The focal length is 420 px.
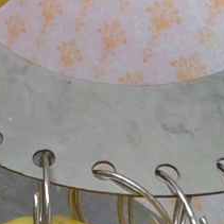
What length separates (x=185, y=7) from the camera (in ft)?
2.097

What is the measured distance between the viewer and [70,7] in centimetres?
73.7

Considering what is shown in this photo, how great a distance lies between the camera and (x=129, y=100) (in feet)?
0.325

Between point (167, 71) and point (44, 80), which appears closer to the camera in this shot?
point (44, 80)

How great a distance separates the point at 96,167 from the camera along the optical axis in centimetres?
8.7

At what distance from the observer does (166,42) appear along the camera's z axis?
25.99 inches

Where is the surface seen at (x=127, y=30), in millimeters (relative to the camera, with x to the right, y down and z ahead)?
(25, -135, 689)

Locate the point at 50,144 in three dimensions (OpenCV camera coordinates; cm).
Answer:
(-1.3, 0.7, 8.7)

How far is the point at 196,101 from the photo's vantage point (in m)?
0.100

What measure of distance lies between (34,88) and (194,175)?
39mm

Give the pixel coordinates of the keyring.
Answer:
[148, 116]

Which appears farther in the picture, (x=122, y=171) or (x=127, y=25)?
(x=127, y=25)

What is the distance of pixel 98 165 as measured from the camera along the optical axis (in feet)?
0.288

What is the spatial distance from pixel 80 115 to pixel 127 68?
60.9 cm

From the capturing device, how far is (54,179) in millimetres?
83

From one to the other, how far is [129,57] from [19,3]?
26.6cm

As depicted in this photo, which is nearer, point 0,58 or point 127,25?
point 0,58

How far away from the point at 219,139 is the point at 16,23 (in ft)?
2.511
